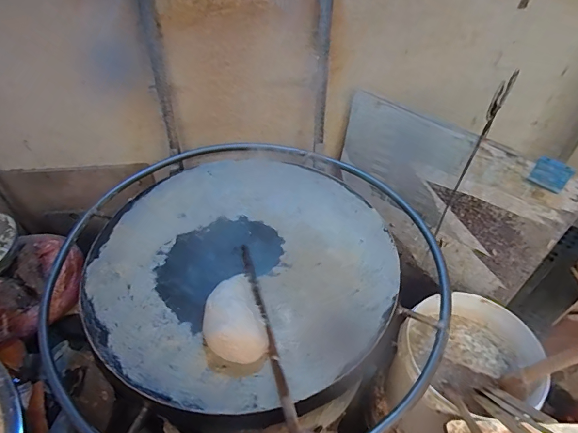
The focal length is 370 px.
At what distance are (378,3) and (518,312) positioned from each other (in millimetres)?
965

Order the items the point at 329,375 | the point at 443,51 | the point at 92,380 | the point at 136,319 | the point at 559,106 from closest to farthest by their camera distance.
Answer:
the point at 329,375 → the point at 136,319 → the point at 92,380 → the point at 443,51 → the point at 559,106

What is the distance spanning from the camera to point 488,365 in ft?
2.891

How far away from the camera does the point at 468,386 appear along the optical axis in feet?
2.753

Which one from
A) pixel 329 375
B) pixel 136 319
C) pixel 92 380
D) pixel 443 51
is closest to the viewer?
pixel 329 375

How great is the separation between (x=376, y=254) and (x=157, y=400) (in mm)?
487

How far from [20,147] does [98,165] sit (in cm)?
23.2

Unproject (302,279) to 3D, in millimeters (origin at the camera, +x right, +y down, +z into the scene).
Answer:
(24, 125, 731)

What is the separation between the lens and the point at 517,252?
93.8 centimetres

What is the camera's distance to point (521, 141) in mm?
1291

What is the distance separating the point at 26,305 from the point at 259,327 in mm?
605

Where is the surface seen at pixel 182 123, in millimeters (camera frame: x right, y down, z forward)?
(-329, -283, 1128)

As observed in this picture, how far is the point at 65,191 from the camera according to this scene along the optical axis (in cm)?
126.3

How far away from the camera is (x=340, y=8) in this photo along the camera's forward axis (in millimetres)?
930

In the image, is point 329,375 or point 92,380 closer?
point 329,375

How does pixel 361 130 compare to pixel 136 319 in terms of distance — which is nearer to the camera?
pixel 136 319

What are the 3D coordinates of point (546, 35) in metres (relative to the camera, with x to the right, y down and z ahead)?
(0.675, -0.478, 1.061)

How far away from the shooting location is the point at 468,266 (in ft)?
3.429

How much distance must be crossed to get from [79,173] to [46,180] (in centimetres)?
11.6

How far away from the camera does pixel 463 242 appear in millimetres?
1039

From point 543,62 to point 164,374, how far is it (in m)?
1.250

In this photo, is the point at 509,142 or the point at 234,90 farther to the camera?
the point at 509,142

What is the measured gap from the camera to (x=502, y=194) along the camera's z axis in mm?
913
